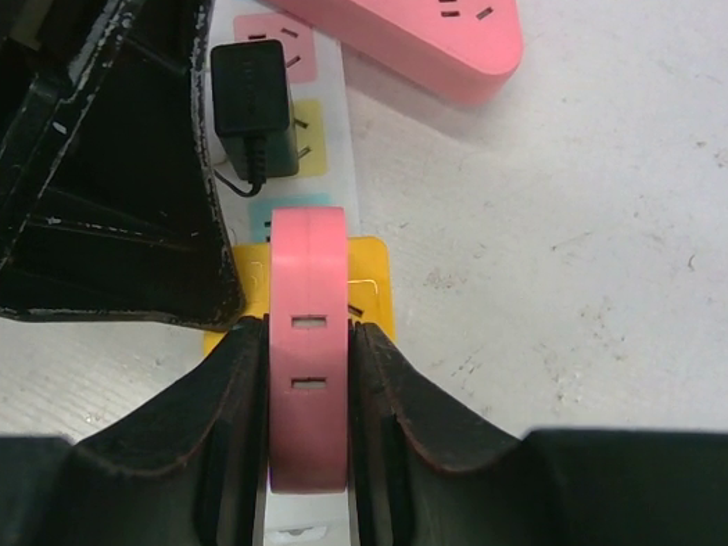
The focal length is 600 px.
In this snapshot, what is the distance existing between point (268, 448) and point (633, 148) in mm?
250

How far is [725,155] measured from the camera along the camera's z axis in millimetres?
303

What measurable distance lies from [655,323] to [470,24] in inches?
6.32

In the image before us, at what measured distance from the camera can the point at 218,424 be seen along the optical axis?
0.081m

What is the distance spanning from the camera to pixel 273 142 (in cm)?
20.9

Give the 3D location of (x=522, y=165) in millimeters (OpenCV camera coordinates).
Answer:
(75, -51, 292)

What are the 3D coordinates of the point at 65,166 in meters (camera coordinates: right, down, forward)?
(-0.063, -0.022, 0.122)

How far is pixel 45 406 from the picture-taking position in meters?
0.256

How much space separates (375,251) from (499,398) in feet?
0.405

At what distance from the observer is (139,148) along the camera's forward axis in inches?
5.10

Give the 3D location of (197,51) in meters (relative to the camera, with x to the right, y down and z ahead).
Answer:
(-0.034, -0.045, 0.118)

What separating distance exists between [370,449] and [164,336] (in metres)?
0.189

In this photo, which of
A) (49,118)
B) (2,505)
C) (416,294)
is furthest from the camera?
(416,294)

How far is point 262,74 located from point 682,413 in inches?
9.31

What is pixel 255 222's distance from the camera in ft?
0.805

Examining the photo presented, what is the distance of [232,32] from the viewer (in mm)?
255

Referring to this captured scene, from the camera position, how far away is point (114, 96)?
0.390 ft

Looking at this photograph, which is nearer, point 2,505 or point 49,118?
point 2,505

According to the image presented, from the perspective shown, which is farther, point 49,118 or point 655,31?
point 655,31

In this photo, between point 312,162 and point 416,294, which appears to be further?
point 416,294

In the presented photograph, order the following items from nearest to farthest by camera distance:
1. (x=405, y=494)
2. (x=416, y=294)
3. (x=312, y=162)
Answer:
(x=405, y=494) < (x=312, y=162) < (x=416, y=294)

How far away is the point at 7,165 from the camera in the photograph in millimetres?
104

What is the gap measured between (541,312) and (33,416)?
0.233 metres
